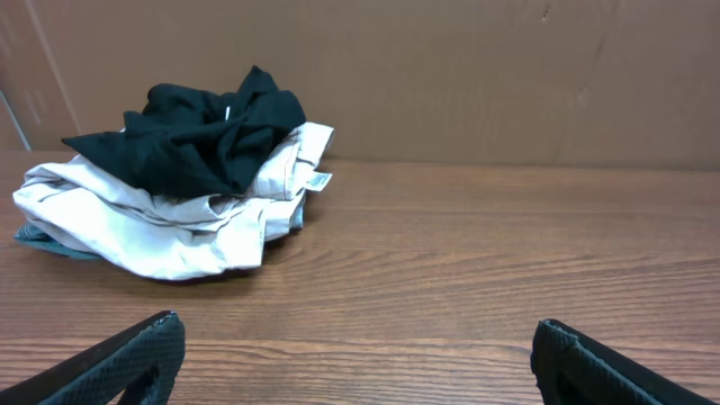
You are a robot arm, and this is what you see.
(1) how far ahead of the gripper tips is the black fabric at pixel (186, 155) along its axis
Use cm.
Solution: The approach-axis offset between the TCP and the black fabric at pixel (186, 155) is 22.2 centimetres.
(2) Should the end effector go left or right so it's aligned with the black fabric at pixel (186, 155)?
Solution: Relative to my fingers, the black fabric at pixel (186, 155) is on my left.
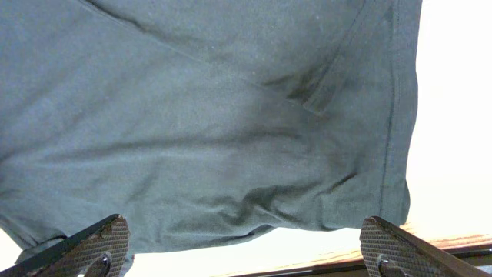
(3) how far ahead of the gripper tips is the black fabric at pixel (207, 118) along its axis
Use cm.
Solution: The approach-axis offset between the TCP and the black fabric at pixel (207, 118) is 18.4 centimetres.
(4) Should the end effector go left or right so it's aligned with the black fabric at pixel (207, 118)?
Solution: Relative to my fingers, the black fabric at pixel (207, 118) is on my left.
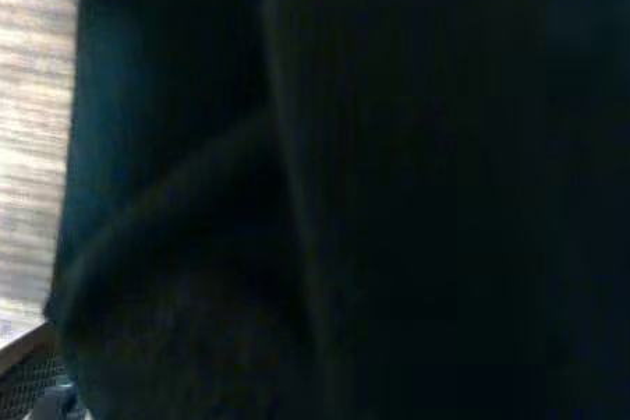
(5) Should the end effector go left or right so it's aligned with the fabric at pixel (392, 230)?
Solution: Relative to my fingers, the fabric at pixel (392, 230) is on my right.
